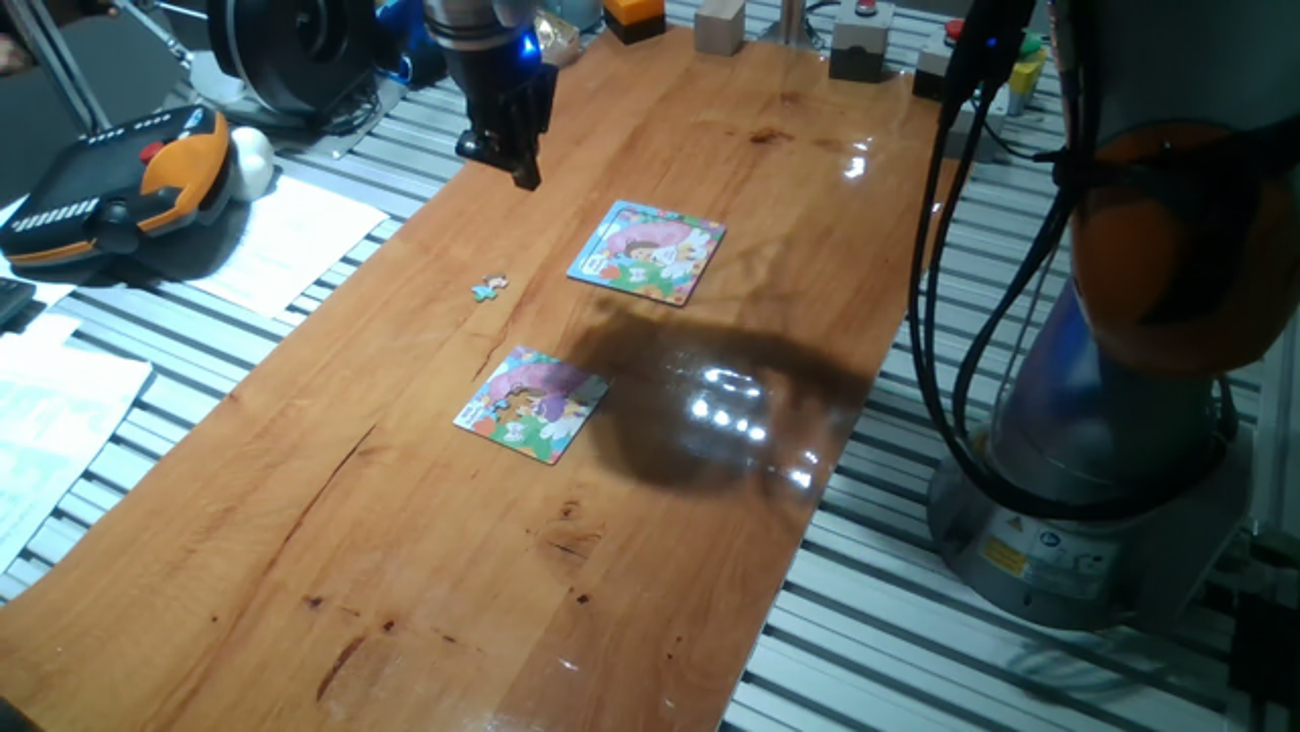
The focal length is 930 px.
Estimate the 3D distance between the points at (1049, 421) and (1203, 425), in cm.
9.9
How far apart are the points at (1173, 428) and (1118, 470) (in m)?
0.05
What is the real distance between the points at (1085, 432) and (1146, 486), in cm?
5.5
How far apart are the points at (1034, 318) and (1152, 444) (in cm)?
12.2
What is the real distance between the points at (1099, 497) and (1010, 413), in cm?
8.4
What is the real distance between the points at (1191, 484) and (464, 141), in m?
0.60
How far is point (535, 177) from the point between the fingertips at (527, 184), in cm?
1.0
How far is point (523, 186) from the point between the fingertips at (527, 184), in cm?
1.9
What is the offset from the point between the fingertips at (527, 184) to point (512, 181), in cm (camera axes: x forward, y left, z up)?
-1.9, 1.0, -0.2
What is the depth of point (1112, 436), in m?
0.65
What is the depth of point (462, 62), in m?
0.71
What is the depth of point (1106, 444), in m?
0.65
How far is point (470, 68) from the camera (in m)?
0.71
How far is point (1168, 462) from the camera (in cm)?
64.6
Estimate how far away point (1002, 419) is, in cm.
70.9
